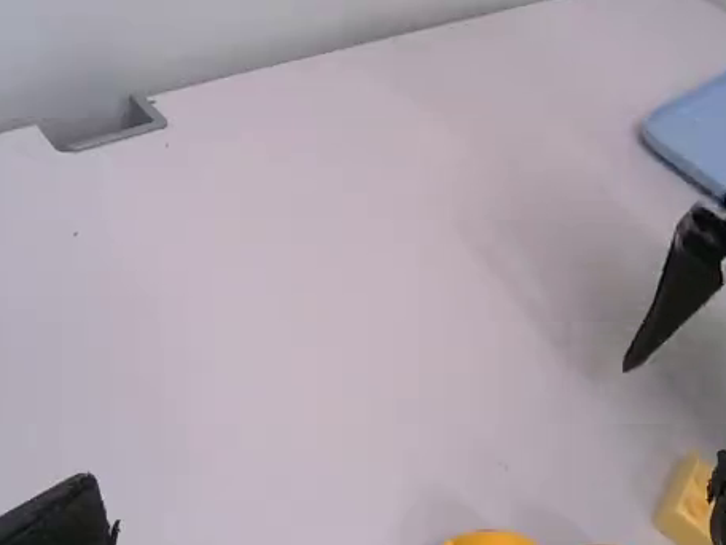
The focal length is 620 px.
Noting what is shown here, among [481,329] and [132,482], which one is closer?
[132,482]

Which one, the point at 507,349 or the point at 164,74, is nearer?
the point at 507,349

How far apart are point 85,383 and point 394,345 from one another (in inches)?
5.66

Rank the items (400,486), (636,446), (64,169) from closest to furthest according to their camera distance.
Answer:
(400,486) → (636,446) → (64,169)

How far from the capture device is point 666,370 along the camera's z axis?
353 millimetres

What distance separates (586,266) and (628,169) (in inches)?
5.37

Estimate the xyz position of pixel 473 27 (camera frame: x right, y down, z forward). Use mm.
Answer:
(105, -232, 583)

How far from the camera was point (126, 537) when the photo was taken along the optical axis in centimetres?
23.7

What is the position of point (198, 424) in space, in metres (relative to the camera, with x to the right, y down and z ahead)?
(-0.070, 0.065, 0.272)

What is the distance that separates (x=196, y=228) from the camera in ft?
1.13

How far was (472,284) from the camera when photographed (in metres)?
0.36

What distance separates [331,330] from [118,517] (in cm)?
12.7

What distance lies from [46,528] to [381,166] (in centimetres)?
35.3

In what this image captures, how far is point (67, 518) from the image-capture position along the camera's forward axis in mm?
87

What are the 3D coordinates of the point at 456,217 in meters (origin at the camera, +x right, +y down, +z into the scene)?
(0.060, -0.035, 0.398)

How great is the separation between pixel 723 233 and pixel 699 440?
0.399ft

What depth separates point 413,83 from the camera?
1.616 feet

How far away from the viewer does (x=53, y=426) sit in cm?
25.9

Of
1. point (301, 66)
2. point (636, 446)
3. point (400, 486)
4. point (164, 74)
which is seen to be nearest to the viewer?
point (400, 486)

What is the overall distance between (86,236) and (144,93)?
15.1cm

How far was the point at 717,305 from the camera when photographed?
404 mm

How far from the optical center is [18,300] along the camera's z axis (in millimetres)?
293
